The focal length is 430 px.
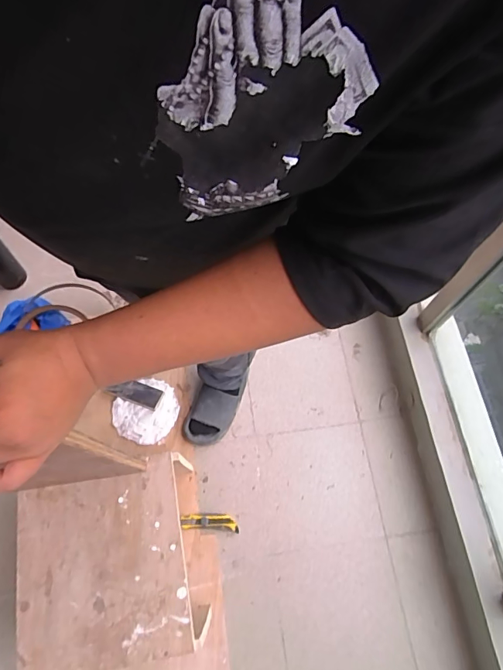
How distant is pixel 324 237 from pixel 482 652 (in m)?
1.13

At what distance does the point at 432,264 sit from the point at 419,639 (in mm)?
1100

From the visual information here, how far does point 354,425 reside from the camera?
1.22 m

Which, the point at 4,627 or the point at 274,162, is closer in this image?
the point at 274,162

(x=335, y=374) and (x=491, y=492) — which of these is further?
(x=335, y=374)

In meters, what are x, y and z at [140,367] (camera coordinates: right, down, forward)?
(-0.087, 0.025, 0.340)

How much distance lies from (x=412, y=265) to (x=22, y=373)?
277mm

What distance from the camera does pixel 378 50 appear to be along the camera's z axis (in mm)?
168

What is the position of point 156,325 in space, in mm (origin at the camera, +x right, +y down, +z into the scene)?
(-71, -7, 327)

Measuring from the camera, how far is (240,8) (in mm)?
164

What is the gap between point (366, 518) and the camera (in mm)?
1128

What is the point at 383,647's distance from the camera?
102.3 cm

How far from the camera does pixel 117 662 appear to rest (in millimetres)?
743

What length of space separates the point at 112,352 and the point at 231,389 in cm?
88.8

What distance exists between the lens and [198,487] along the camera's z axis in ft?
3.77

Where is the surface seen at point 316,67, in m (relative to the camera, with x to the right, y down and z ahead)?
(0.027, -0.111, 0.179)

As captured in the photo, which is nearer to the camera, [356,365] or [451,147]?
[451,147]

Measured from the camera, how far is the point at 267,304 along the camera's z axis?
327 millimetres

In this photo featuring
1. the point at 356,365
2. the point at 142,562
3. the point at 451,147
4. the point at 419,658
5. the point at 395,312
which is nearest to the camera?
the point at 451,147

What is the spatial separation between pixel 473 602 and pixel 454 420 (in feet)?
1.35

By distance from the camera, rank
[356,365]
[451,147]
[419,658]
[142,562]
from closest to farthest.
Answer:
1. [451,147]
2. [142,562]
3. [419,658]
4. [356,365]

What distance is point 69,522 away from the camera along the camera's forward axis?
827 mm

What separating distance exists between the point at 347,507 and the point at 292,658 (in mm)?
360
